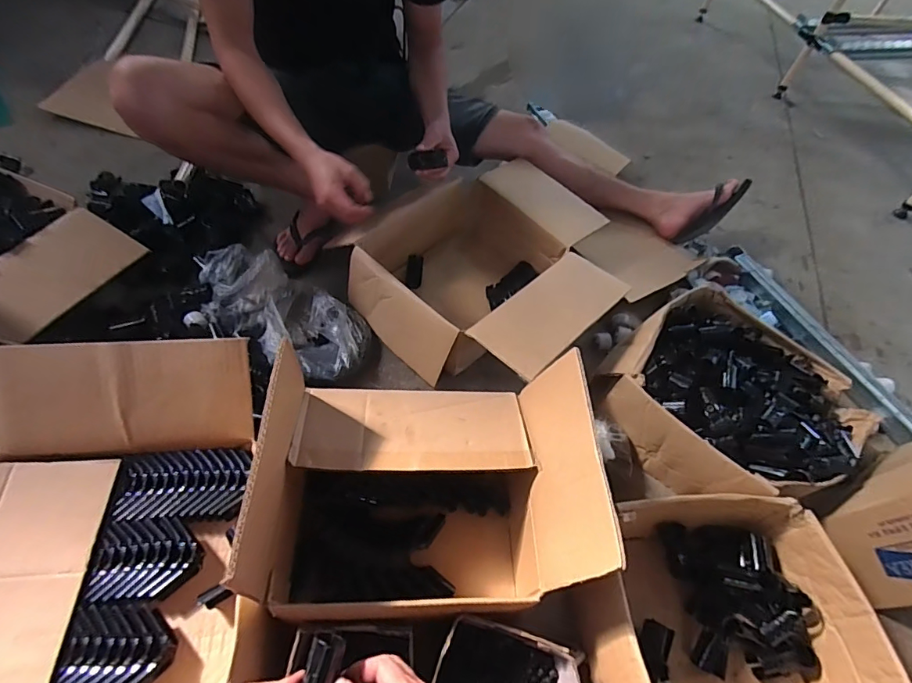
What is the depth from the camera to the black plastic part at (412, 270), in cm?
100.1
